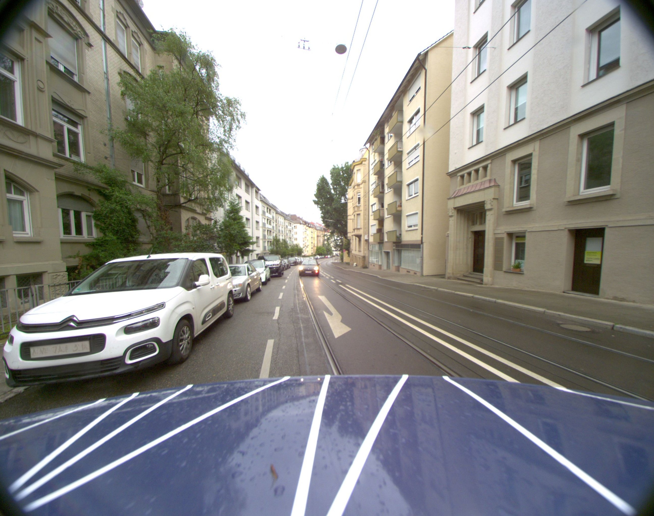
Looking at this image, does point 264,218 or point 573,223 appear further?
point 264,218

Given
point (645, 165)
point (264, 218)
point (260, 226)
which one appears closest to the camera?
point (645, 165)

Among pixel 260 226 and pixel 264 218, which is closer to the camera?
pixel 260 226

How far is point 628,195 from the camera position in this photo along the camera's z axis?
658 cm

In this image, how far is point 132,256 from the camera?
1106 centimetres

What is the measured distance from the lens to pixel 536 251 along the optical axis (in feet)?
29.5

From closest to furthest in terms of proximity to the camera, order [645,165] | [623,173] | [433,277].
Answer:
1. [645,165]
2. [623,173]
3. [433,277]

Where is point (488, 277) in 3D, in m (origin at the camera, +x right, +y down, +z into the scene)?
(7.73, 0.83, 11.07)

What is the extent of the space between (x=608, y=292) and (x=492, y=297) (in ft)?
9.51

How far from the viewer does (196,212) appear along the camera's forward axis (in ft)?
59.4

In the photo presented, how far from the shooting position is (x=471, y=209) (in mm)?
12423

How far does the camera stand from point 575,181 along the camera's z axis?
7.78m

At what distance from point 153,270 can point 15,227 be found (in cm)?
717

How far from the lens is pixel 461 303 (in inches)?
321

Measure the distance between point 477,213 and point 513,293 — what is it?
500 centimetres

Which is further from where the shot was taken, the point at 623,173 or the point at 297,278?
the point at 297,278

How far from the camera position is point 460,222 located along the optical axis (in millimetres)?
13239

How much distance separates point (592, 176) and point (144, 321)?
43.8 ft

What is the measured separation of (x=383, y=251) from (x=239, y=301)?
19.8 meters

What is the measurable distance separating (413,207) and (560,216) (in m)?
10.7

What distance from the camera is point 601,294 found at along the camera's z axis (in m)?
7.11

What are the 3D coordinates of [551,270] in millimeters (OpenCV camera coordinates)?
(8260, 374, 8511)

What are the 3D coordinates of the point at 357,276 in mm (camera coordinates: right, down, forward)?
(2475, 1368, 19528)
